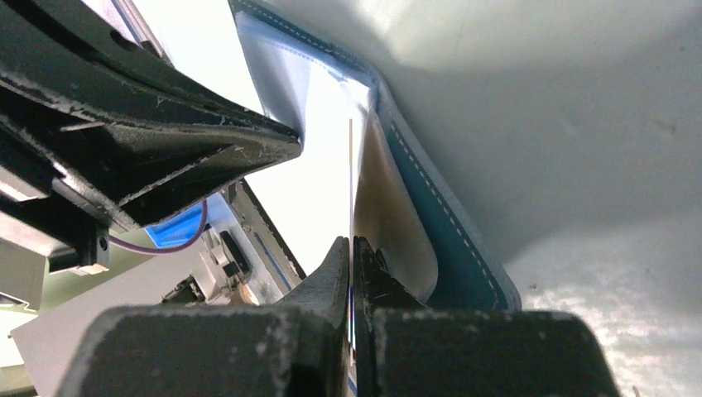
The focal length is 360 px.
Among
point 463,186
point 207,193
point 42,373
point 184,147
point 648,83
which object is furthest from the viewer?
point 42,373

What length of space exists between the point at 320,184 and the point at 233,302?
99.0 cm

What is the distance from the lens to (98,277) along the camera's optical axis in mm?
1855

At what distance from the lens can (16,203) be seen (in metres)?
0.115

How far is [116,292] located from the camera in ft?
6.136

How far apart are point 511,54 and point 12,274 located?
34.07 inches

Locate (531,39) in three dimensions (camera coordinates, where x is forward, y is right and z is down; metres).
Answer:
(0.072, 0.036, -0.033)

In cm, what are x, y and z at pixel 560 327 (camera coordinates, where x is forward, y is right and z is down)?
(3.3, 1.9, 1.2)

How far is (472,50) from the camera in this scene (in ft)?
0.275

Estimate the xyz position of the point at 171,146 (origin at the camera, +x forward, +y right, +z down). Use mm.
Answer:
(137, -71, -21)

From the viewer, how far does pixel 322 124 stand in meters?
0.146

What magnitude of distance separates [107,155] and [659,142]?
0.529 feet

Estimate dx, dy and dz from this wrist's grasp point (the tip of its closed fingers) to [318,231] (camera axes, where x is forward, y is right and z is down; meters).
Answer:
(0.084, -0.023, 0.004)

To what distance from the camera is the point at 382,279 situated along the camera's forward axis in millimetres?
94

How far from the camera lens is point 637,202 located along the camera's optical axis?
0.070 metres

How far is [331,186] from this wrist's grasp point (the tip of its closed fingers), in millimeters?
39

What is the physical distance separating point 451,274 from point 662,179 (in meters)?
0.068

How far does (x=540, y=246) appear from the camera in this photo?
0.095 metres

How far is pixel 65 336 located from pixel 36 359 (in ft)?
0.443

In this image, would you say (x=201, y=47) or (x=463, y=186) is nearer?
(x=463, y=186)

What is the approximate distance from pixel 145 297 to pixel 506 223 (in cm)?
217.5

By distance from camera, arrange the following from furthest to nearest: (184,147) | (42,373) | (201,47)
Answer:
(42,373), (201,47), (184,147)

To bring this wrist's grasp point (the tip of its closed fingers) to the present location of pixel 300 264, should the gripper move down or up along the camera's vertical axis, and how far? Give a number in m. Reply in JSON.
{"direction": "down", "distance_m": 0.041}

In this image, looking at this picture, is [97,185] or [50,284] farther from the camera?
[50,284]

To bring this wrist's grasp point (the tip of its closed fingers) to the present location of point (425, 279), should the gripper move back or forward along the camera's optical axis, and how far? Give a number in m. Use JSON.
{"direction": "back", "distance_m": 0.031}

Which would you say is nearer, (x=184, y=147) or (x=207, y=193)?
(x=184, y=147)

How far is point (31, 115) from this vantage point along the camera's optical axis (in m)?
0.098
